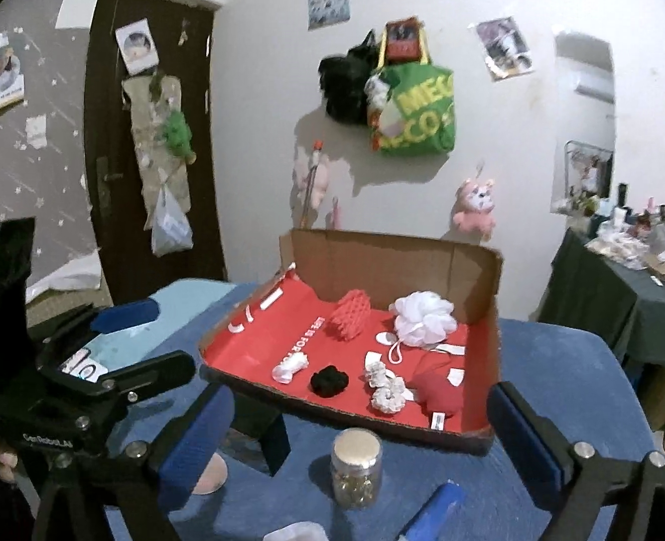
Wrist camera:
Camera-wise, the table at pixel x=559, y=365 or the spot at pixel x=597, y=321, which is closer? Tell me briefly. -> Closer: the table at pixel x=559, y=365
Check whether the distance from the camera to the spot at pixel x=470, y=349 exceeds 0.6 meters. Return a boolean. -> false
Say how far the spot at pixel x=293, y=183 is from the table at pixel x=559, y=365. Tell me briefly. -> Roughly 1.379 meters.
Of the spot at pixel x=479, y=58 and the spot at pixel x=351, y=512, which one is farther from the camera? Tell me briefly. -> The spot at pixel x=479, y=58 is further away.
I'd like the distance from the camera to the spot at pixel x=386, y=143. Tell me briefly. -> 1.108 meters from the camera.
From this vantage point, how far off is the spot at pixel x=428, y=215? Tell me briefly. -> 1.286 meters, roughly.
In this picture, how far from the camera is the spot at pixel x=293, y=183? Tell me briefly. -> Around 1.485 meters.
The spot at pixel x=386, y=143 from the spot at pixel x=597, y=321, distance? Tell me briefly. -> Somewhere around 0.975 meters.
